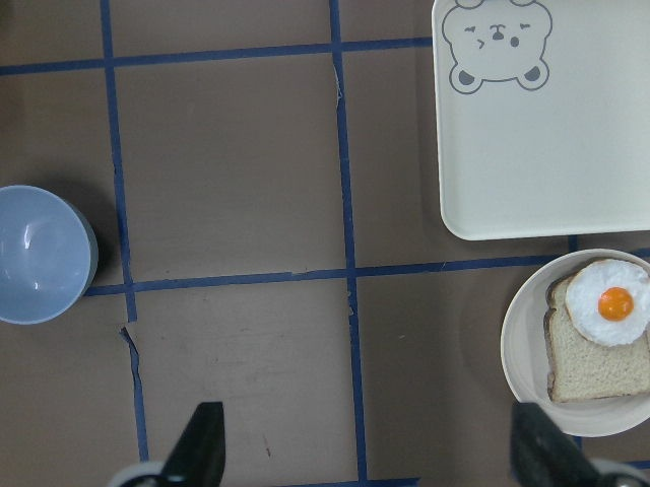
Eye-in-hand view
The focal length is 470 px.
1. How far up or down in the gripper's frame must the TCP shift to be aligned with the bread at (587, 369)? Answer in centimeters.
Down 11.0 centimeters.
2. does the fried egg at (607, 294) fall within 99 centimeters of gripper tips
Yep.
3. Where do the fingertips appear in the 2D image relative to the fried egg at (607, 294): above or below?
Below.
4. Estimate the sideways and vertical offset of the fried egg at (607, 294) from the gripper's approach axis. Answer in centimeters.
Right 27.1 centimeters and down 2.9 centimeters.
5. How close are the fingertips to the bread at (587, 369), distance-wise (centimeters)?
42.7 centimeters.
